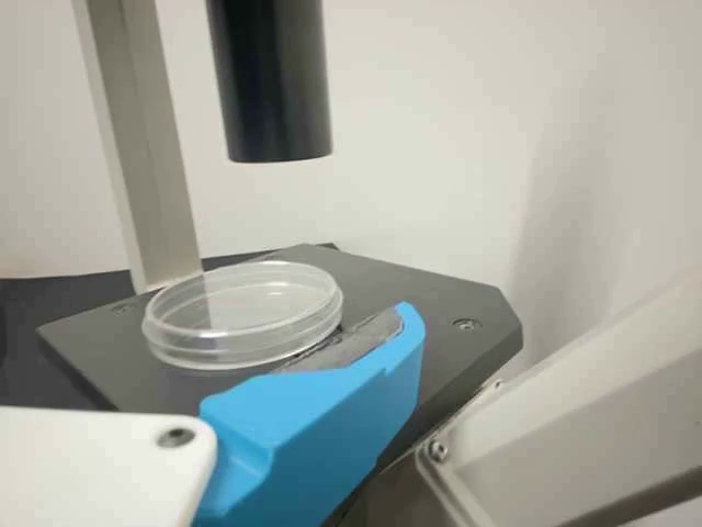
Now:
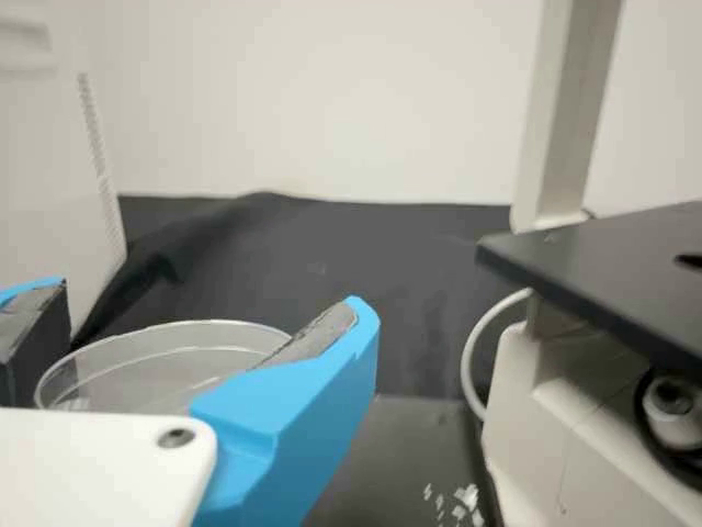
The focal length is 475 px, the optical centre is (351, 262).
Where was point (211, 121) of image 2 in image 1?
out of view
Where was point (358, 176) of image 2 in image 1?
[101, 240]
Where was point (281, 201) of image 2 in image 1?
[7, 284]
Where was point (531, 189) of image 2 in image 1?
[135, 257]
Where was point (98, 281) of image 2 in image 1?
out of view
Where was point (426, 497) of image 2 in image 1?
out of view
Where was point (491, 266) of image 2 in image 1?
[48, 355]
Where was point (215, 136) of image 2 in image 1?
out of view
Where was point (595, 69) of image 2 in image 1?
[162, 140]
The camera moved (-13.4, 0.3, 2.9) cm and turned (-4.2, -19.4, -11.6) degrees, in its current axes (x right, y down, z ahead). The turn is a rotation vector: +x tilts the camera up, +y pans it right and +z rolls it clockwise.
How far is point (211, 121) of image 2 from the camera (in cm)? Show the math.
Same point in image 1: out of view, so can't triangulate
Depth by eye: about 96.5 cm
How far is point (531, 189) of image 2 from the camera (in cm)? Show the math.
Same point in image 1: (135, 257)
Lens distortion: small
Without the rotation = (135, 257) rotated by (4.2, 19.4, 11.6) degrees = (316, 199)
Disparity in x = 316 - 531 = -215 px
Pixels from centre = 316 - 351 = -35 px
Depth = (focal length * move right - pixels from centre * move ahead) / disparity = (475 * (-13.4) - (-35) * 2.9) / (-215) = (-6365 - (-101.5)) / (-215) = -6263.5 / (-215) = 29.1 cm
